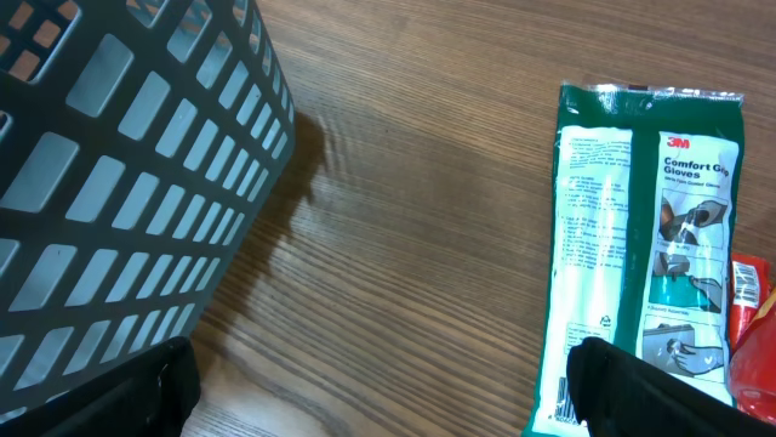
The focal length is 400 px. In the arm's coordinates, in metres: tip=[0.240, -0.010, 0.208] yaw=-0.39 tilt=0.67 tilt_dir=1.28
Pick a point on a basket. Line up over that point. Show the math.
Basket: pixel (147, 105)
Where the gripper would land: (407, 321)
Offset right in the picture ≈ -0.095 m
Offset up in the picture ≈ 0.086 m
Picture right, in the arm's axes = (cos(yaw), sin(yaw)) = (cos(-0.39), sin(-0.39)) = (0.925, -0.380)
Picture up, in the arm's axes = (-sin(yaw), cos(yaw)) = (0.380, 0.925)
Move = offset right · picture right + offset up · picture up = -0.095 · (0.925, -0.380) + 0.086 · (0.380, 0.925) = (-0.055, 0.116) m
New position = tip + move = (0.240, -0.010) + (-0.055, 0.116) = (0.185, 0.106) m
Distance to move = √((-0.055)² + 0.116²) = 0.128 m
Lined up to begin with (within 0.02 m)? 0.128 ≥ 0.02, so no
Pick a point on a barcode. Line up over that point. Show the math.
Barcode: pixel (745, 272)
Where the gripper would land: (407, 321)
Offset right in the picture ≈ 0.253 m
Offset up in the picture ≈ 0.038 m
Picture right, in the arm's axes = (cos(yaw), sin(yaw)) = (cos(-0.39), sin(-0.39)) = (0.925, -0.380)
Picture up, in the arm's axes = (-sin(yaw), cos(yaw)) = (0.380, 0.925)
Move = offset right · picture right + offset up · picture up = 0.253 · (0.925, -0.380) + 0.038 · (0.380, 0.925) = (0.248, -0.061) m
New position = tip + move = (0.240, -0.010) + (0.248, -0.061) = (0.488, -0.071) m
Distance to move = √(0.248² + (-0.061)²) = 0.255 m
Lined up to begin with (within 0.02 m)? 0.255 ≥ 0.02, so no
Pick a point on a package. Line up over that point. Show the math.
Package: pixel (648, 157)
Where the gripper would land: (407, 321)
Offset right in the picture ≈ 0.186 m
Offset up in the picture ≈ 0.125 m
Picture right, in the arm's axes = (cos(yaw), sin(yaw)) = (cos(-0.39), sin(-0.39)) = (0.925, -0.380)
Picture up, in the arm's axes = (-sin(yaw), cos(yaw)) = (0.380, 0.925)
Move = offset right · picture right + offset up · picture up = 0.186 · (0.925, -0.380) + 0.125 · (0.380, 0.925) = (0.220, 0.045) m
New position = tip + move = (0.240, -0.010) + (0.220, 0.045) = (0.460, 0.035) m
Distance to move = √(0.220² + 0.045²) = 0.225 m
Lined up to begin with (within 0.02 m)? 0.225 ≥ 0.02, so no
